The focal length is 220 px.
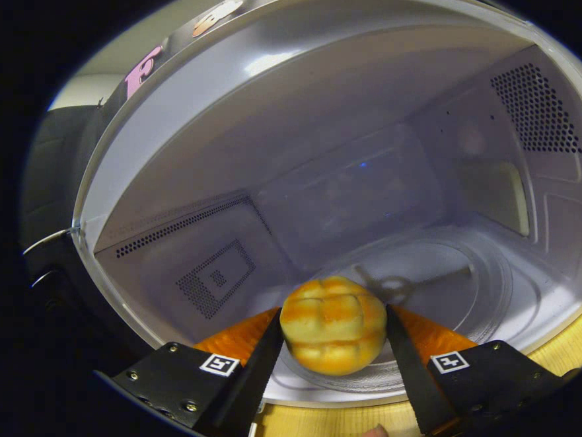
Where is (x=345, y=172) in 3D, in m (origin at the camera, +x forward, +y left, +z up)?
(0.284, -0.072, 0.072)

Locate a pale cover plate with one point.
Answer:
[509, 199]

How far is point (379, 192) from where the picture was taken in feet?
0.93

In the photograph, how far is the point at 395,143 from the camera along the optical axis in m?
0.25

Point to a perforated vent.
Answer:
(535,110)

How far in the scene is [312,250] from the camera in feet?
1.11

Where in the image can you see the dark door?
(56, 196)

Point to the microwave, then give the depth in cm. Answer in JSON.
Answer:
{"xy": [330, 176], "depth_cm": 29.1}

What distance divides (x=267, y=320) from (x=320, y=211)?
217 millimetres

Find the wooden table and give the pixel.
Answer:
(330, 428)

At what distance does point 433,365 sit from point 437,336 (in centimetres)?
2.9

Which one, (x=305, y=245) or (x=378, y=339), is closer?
(x=378, y=339)

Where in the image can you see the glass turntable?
(475, 289)

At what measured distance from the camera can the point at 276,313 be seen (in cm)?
13.4

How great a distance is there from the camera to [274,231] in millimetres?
343

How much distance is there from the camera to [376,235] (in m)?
0.30

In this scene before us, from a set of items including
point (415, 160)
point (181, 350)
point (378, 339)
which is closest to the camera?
point (181, 350)

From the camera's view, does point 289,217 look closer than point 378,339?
No

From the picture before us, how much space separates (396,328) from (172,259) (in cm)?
19.2

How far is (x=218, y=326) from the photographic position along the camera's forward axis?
0.19 meters

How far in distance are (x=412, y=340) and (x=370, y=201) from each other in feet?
0.80

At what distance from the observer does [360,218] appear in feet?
1.00

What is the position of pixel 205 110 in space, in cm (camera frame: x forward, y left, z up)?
(8.6, 4.4, 5.8)
